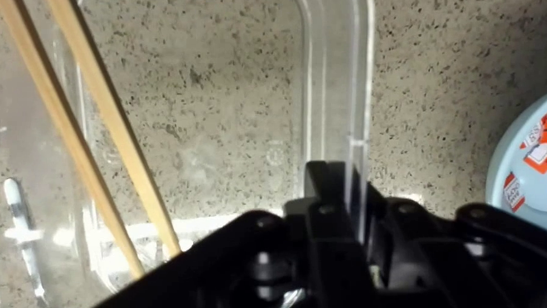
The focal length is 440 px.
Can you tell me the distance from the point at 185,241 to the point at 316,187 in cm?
25.8

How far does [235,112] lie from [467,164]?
0.197 metres

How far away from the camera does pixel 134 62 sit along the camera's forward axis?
0.347 meters

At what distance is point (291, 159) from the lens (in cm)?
36.9

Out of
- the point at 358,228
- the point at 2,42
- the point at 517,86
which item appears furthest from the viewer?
the point at 517,86

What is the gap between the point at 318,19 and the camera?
34.1 cm

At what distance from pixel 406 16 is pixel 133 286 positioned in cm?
31.4

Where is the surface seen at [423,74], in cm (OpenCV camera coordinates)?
(11.8, -6.3, 35.7)

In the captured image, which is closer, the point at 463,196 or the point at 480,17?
the point at 480,17

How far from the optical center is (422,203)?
0.381m

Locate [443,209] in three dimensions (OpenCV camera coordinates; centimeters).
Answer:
(14.4, 4.7, 38.3)

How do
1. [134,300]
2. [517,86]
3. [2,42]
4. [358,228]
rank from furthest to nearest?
1. [517,86]
2. [2,42]
3. [358,228]
4. [134,300]

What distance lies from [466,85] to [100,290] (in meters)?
0.357

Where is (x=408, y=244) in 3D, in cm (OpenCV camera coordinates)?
(3.2, 2.2, 10.8)

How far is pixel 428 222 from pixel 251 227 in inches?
1.94

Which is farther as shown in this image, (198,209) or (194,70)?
(198,209)

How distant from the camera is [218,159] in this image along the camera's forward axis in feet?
1.204

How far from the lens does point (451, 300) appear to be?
87 millimetres

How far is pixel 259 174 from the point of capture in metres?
0.371

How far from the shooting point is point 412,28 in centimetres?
34.8

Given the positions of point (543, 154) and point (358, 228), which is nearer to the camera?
point (358, 228)

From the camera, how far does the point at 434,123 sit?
1.200 ft
